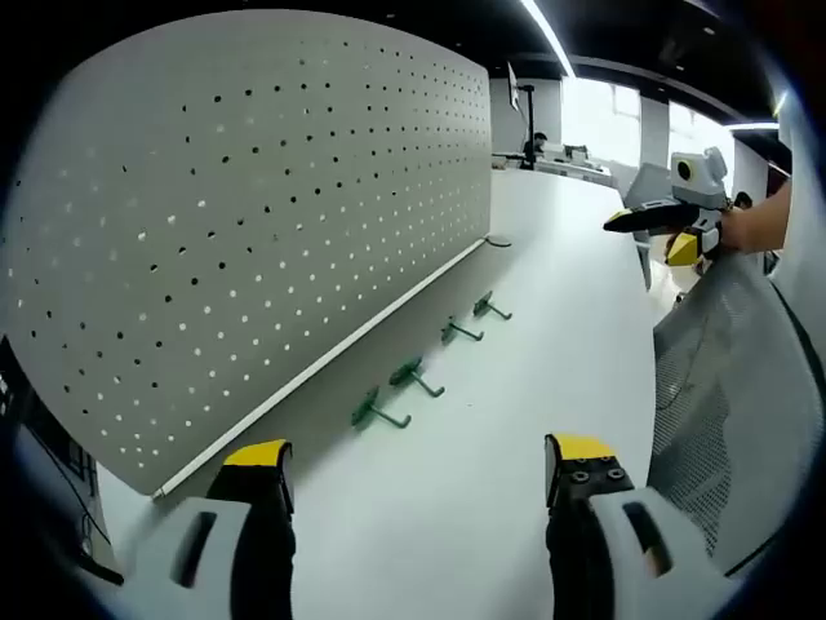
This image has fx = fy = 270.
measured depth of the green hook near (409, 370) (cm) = 27.1
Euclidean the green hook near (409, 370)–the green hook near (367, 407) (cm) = 5.9
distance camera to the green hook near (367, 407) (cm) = 23.8
